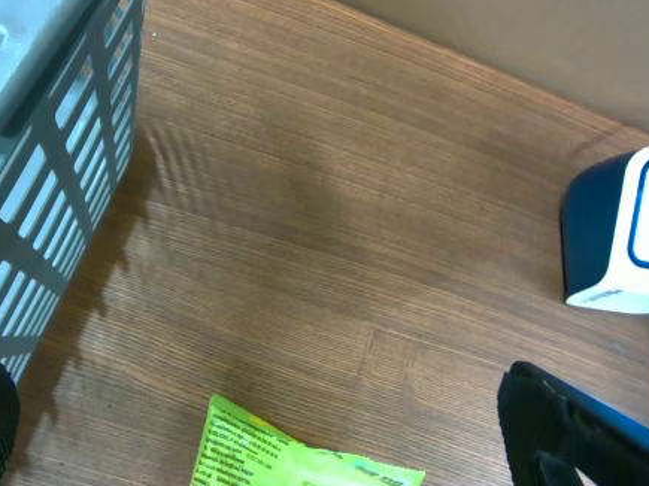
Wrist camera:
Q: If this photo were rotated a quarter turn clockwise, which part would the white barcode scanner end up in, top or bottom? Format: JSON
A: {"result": "bottom"}
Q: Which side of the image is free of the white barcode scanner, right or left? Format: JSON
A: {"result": "left"}
